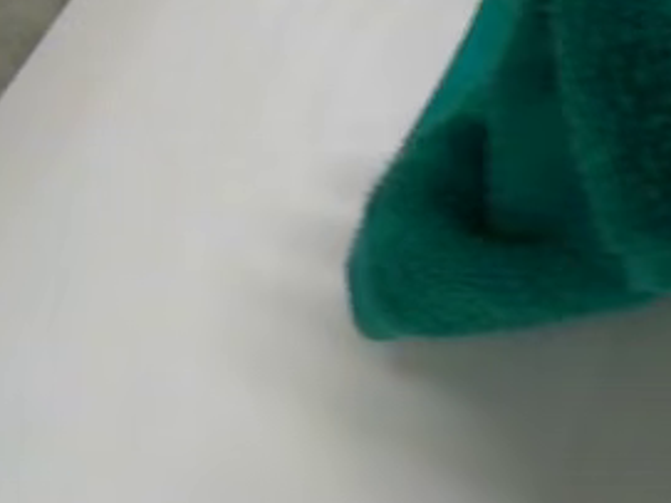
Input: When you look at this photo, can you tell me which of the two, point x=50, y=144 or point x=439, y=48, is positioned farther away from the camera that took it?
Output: Point x=50, y=144.
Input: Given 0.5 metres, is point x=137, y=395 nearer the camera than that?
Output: Yep.
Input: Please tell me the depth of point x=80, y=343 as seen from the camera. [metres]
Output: 0.370 metres.
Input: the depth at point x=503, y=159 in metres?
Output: 0.211 metres.
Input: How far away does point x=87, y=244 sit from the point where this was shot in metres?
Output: 0.416 metres.
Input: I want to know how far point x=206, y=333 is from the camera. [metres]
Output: 0.315 metres.
